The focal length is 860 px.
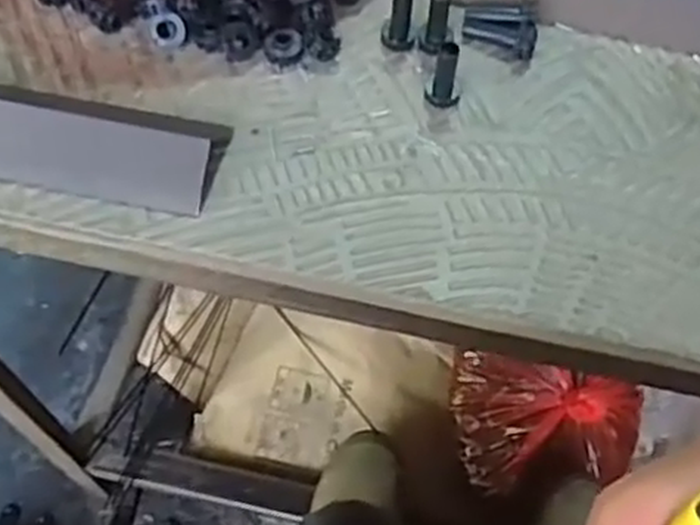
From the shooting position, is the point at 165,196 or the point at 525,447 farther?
the point at 525,447

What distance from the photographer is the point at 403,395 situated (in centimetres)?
106.6

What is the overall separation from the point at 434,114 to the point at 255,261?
0.381 ft

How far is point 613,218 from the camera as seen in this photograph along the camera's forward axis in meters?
0.390

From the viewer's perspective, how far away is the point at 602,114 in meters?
0.420

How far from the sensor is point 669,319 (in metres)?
0.365

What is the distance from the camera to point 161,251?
0.381 meters

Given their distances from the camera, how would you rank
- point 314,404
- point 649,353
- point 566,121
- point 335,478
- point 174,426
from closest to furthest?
point 649,353 < point 566,121 < point 335,478 < point 314,404 < point 174,426

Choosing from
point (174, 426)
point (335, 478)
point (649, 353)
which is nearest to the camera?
point (649, 353)

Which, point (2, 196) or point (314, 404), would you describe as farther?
point (314, 404)

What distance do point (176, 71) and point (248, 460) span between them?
706 mm

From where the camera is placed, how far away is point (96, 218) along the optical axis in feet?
1.260

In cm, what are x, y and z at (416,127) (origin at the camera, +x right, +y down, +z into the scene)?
(3.2, -6.6, 41.2)

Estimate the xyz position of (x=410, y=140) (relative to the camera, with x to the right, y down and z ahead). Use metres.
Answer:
(0.029, -0.059, 0.409)

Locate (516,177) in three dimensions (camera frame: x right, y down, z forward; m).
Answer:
(0.079, -0.040, 0.400)

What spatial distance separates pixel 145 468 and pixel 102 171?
706 millimetres

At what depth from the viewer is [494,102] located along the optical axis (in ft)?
1.379

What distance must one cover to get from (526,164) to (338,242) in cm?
10.0

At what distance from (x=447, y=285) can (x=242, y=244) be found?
0.091 m

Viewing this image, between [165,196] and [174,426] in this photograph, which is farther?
[174,426]

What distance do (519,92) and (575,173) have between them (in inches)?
2.12

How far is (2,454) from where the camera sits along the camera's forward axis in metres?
1.167

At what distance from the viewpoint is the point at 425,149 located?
0.406 meters
